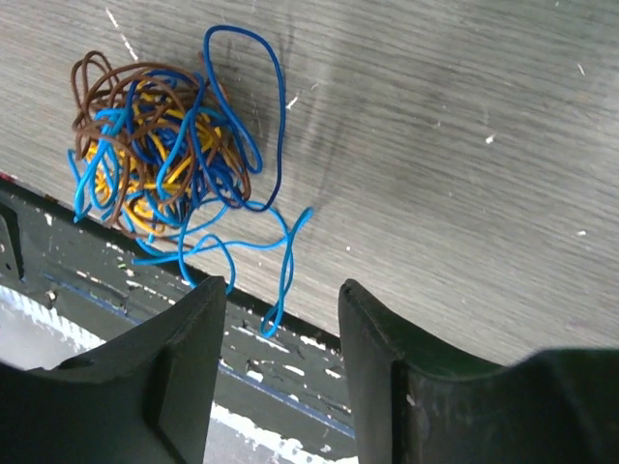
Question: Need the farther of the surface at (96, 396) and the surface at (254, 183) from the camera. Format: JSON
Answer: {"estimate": "surface at (254, 183)"}

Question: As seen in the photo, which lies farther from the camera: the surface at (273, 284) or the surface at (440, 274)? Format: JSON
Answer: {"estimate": "surface at (273, 284)"}

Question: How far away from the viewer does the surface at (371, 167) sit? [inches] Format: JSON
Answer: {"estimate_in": 7.0}

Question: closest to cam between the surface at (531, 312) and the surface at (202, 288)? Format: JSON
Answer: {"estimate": "surface at (202, 288)"}

